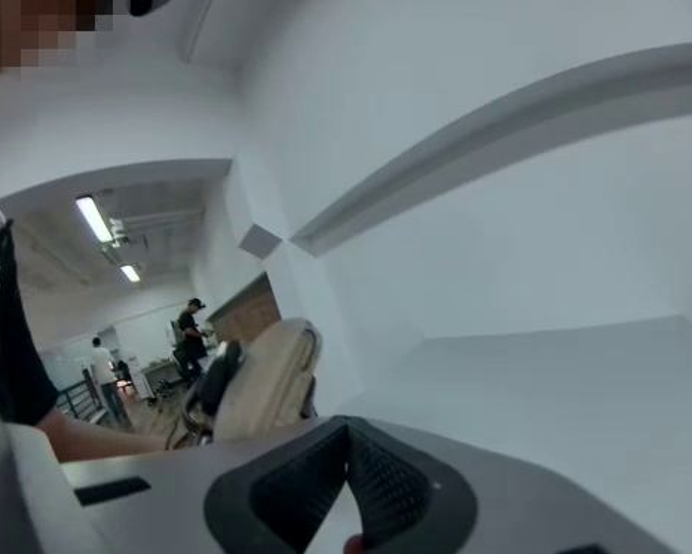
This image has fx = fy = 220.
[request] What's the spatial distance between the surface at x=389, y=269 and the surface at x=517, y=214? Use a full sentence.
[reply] The direct distance between the surface at x=389, y=269 and the surface at x=517, y=214 works out to 2.0 ft.
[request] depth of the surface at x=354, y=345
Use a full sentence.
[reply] Relative to the camera, the surface at x=354, y=345 sits at a depth of 4.6 ft.
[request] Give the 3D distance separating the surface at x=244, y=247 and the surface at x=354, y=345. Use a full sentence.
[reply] The direct distance between the surface at x=244, y=247 and the surface at x=354, y=345 works out to 3.5 ft.
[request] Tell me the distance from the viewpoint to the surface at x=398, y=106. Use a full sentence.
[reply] From the viewpoint of this photo, the surface at x=398, y=106 is 2.3 ft away.
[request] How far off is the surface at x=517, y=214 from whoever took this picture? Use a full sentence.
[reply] From the lens, the surface at x=517, y=214 is about 2.1 ft away.
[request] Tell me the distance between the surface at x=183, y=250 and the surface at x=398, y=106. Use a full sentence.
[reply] The actual distance between the surface at x=183, y=250 and the surface at x=398, y=106 is close to 18.5 ft.
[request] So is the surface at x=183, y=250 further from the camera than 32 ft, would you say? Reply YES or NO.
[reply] NO
